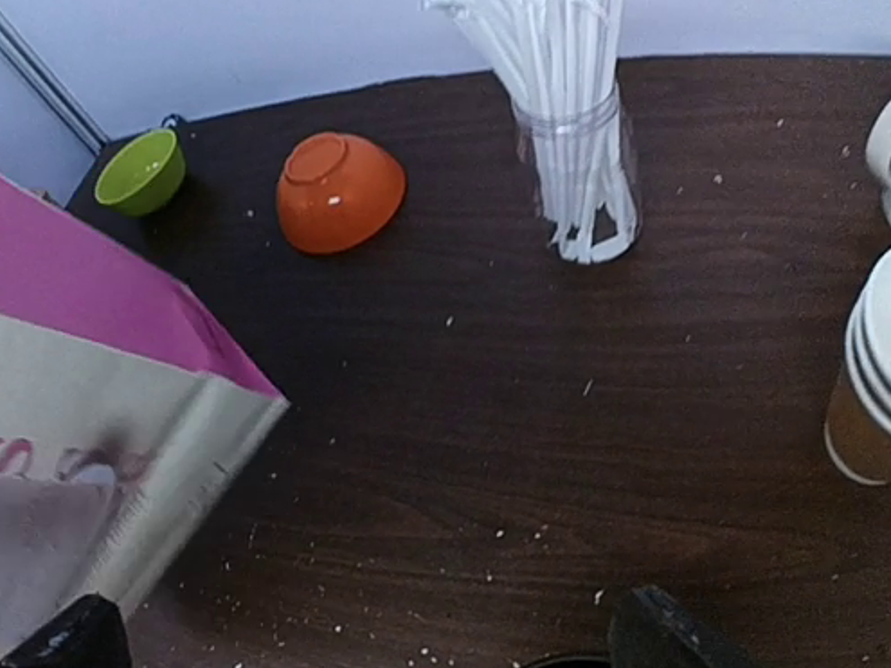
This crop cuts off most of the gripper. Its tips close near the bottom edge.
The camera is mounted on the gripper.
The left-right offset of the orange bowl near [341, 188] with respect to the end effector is 1.6 centimeters to the left.
